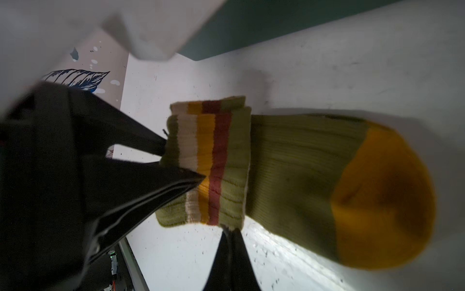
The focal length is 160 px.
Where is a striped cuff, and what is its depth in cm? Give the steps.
Pixel: (209, 151)
Opposite edges: (161, 158), (249, 165)
Span in the image = sqrt((249 - 161)^2 + (165 - 158)^2) = 88 px
Actual span: about 5.8 cm
Depth = focal length * actual span / span in the image = 160 * 5.8 / 88 = 10.5 cm
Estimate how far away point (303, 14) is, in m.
0.109
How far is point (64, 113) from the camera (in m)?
0.063
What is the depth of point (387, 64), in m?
0.092
